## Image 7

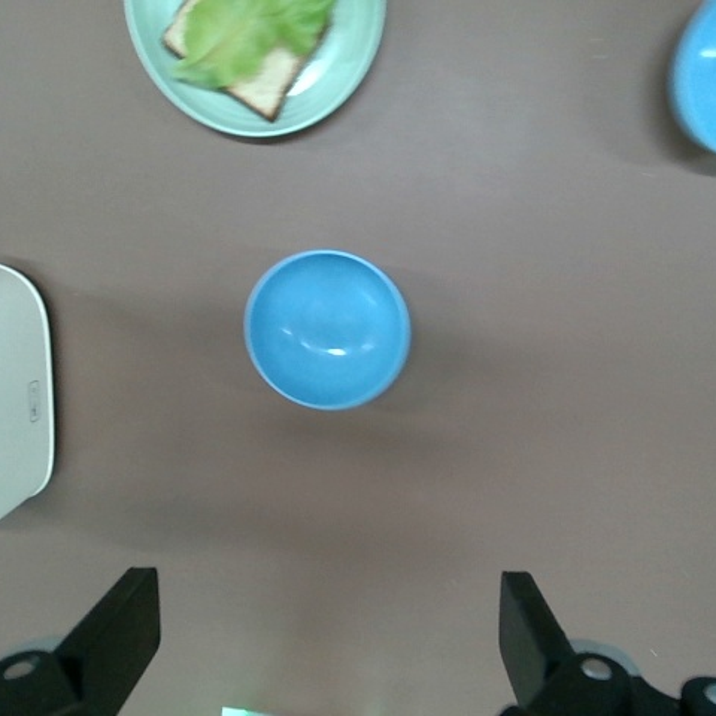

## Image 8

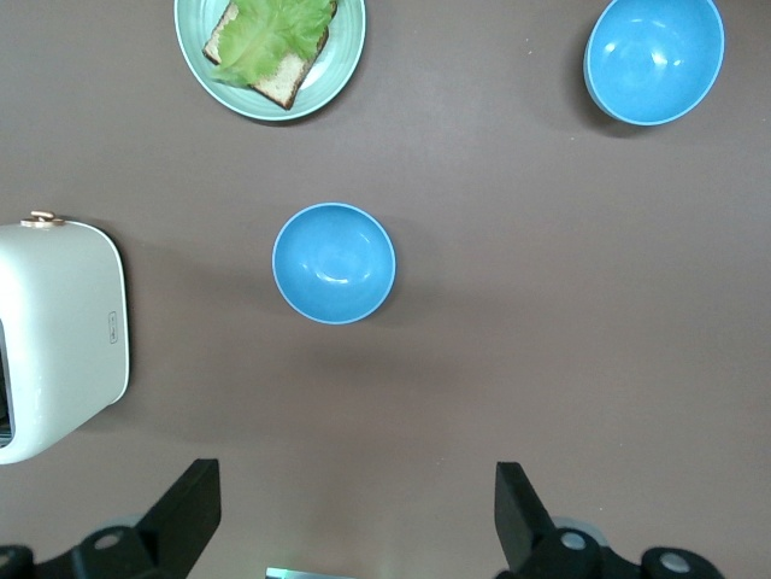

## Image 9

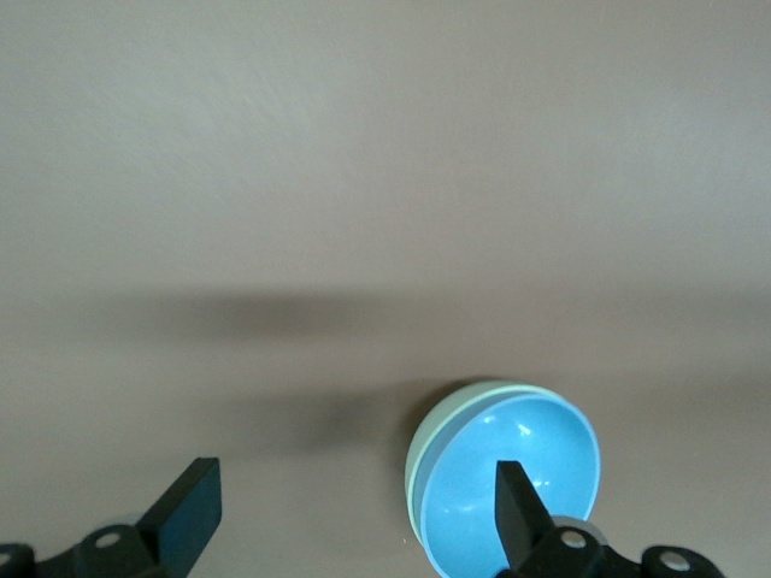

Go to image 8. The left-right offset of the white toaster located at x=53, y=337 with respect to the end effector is 315 millimeters left.
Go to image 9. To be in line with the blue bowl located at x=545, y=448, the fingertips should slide 126 millimeters right.
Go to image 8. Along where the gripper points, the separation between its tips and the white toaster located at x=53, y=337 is 283 millimeters.
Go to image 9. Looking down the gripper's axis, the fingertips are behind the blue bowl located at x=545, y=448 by 178 millimeters.
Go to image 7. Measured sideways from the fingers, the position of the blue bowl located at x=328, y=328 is 27 millimeters left.
